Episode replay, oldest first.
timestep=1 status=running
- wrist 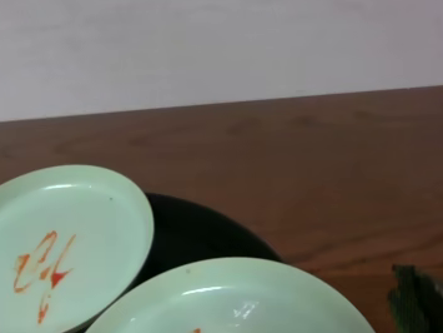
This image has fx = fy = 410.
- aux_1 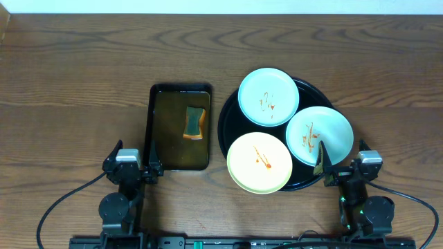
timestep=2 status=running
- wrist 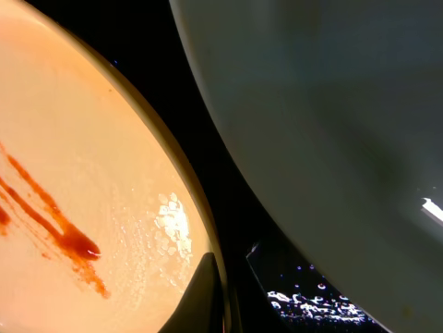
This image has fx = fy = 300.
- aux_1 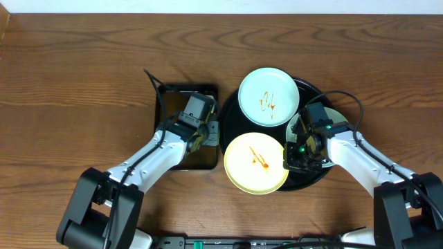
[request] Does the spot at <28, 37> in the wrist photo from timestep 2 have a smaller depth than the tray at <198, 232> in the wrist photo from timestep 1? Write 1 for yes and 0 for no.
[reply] 1
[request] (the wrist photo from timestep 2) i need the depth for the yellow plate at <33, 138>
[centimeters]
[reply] roughly 10.4 cm
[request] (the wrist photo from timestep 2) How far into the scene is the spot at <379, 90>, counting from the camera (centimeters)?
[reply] roughly 6.4 cm
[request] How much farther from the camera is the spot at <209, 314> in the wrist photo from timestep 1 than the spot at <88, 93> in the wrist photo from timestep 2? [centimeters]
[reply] 18.5 cm
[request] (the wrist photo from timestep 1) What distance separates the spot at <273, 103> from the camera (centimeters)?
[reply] roughly 60.6 cm
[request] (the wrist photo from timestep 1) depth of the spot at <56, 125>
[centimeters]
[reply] roughly 59.3 cm
